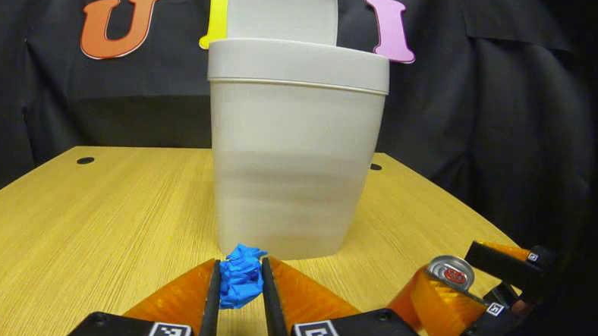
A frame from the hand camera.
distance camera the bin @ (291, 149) 22.7 cm
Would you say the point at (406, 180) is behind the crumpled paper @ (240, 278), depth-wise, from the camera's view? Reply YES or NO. YES
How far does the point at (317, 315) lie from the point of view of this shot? 8.4 cm
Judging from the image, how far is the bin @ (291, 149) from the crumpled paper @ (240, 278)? 14.0 cm
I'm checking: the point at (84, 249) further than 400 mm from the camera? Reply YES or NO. NO
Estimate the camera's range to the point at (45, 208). 24.1 cm
